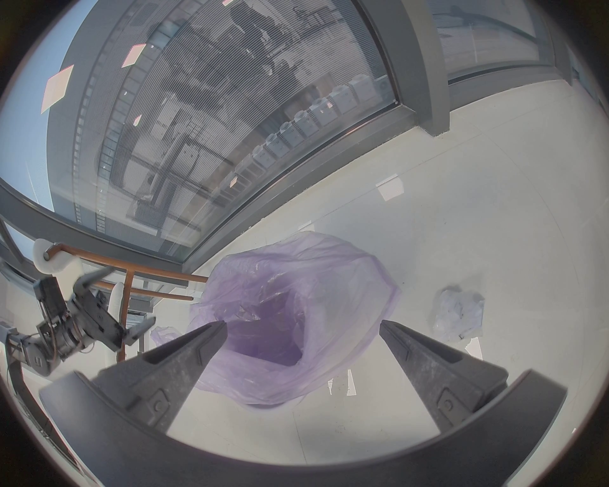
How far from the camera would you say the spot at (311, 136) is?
483 mm
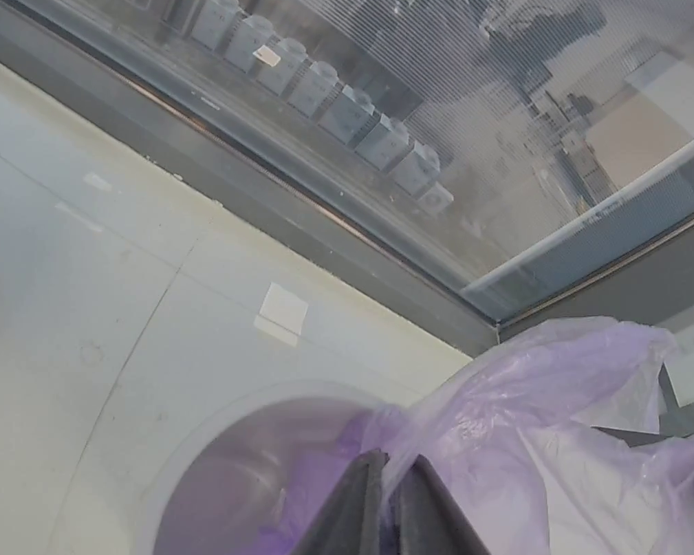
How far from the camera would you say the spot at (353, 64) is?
444 mm
